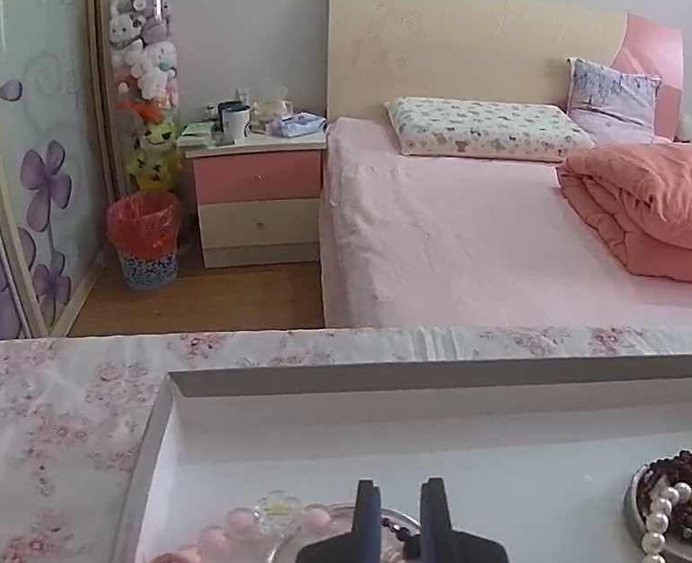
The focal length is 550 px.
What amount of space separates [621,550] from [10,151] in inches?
63.22

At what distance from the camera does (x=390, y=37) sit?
6.200ft

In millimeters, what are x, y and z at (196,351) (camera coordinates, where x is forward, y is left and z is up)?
(313, 88, -39)

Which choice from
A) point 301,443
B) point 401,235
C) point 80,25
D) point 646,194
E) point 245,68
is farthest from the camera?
point 245,68

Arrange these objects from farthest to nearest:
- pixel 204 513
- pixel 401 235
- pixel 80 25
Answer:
pixel 80 25, pixel 401 235, pixel 204 513

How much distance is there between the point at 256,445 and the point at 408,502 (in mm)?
74

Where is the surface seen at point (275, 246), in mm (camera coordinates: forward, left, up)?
(1940, 248, 126)

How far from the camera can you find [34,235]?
1455mm

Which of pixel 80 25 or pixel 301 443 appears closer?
pixel 301 443

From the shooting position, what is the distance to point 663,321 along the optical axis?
90.6cm

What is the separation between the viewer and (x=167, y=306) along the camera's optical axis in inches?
69.28

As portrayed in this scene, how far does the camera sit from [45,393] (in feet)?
0.915

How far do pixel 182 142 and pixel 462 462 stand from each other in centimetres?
171.8

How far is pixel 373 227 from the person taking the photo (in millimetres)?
1214

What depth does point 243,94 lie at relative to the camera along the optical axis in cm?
201.9

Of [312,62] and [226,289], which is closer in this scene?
[226,289]

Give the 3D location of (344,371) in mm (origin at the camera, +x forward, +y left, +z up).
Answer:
(246, 1, -41)

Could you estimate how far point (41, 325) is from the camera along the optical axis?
1451 millimetres

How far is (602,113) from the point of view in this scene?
1.895 metres

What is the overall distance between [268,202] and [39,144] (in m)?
0.804

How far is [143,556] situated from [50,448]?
4.10 inches

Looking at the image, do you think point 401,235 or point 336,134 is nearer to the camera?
point 401,235

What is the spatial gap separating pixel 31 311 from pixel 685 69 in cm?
271.9
